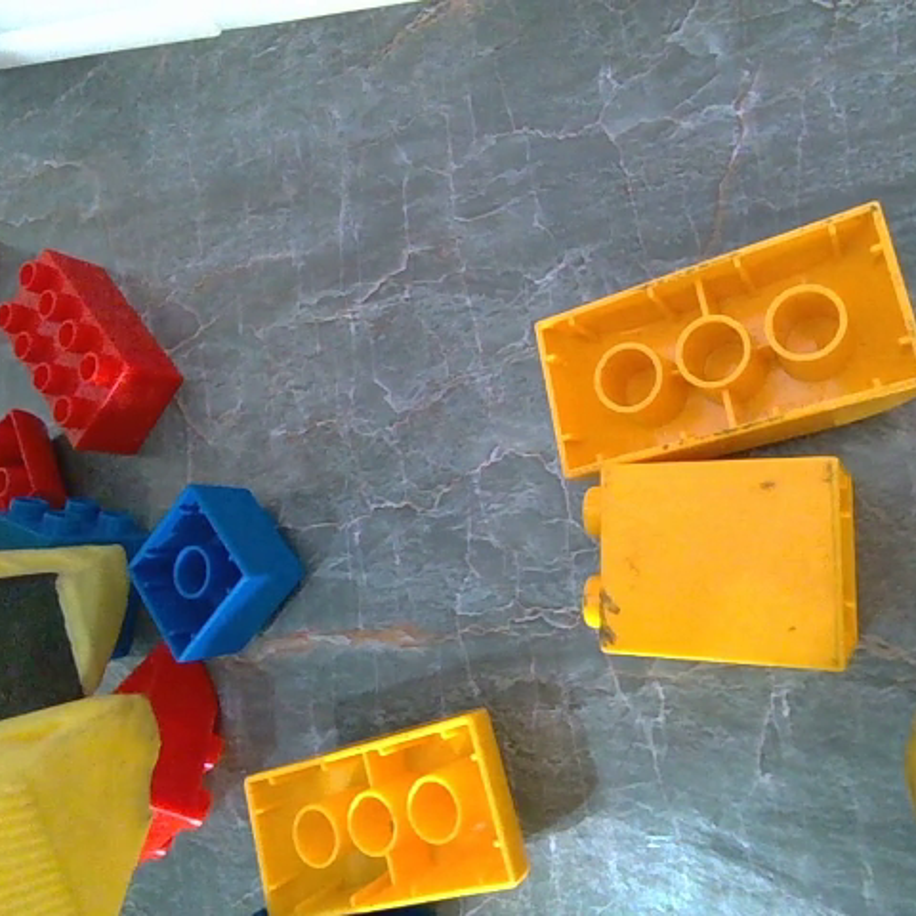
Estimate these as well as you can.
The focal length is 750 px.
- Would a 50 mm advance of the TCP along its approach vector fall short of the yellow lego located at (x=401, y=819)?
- no
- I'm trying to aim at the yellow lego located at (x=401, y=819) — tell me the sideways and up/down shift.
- left 27 mm; down 61 mm
